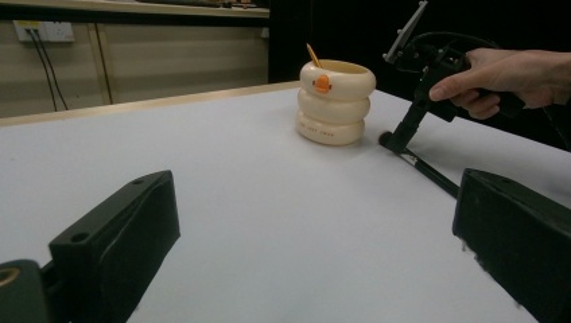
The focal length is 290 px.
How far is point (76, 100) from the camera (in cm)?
132.0
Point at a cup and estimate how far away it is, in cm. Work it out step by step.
Pixel: (334, 104)
Opposite edges: (300, 90), (369, 108)
Span in the image = √((369 − 300)² + (108 − 90)²) = 71 px
Actual span ≈ 9.6 cm
Depth = focal length × actual span ÷ span in the image = 290 × 9.6 ÷ 71 = 39.2 cm
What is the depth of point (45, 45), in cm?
116.2
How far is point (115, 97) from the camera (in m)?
1.437
